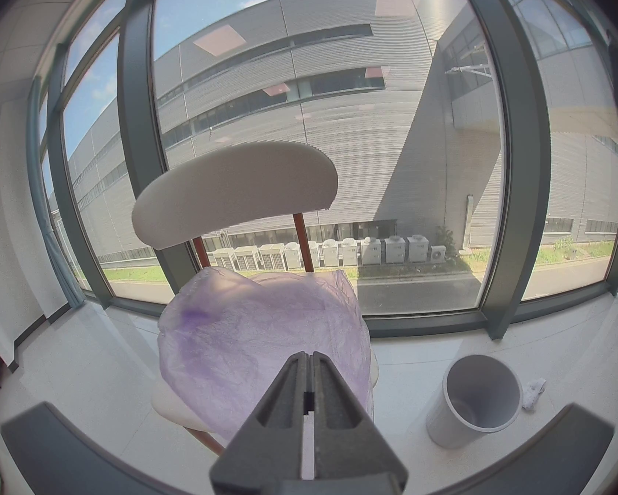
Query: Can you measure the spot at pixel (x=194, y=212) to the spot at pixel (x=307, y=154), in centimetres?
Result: 28.5
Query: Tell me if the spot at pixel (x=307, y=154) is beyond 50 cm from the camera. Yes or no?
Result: no
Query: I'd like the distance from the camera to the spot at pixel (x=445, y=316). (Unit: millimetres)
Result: 722
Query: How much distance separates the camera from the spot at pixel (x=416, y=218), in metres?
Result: 0.653
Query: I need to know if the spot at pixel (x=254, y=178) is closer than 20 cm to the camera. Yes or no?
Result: no
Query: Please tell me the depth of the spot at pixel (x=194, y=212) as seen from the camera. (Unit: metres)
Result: 0.401
